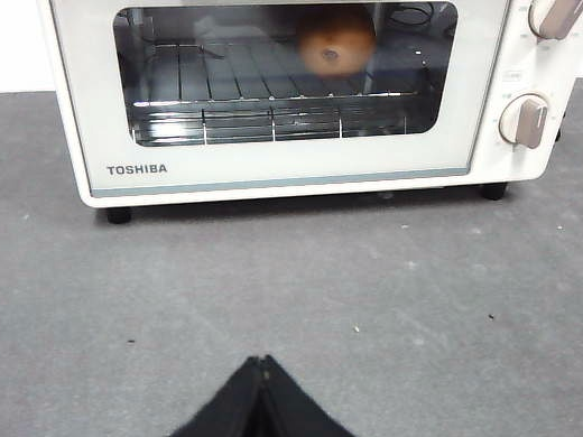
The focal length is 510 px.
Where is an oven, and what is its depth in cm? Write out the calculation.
Pixel: (296, 180)
Endpoints: (61, 112), (564, 112)
Apparent size = 564 - 61 = 503 px
True size ≈ 35.6 cm
Depth = focal length * true size / apparent size = 510 * 35.6 / 503 = 36.1 cm
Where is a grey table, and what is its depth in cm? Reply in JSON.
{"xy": [62, 325], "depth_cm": 31.0}
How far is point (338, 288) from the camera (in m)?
0.34
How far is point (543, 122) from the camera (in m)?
0.37
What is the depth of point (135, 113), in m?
0.34
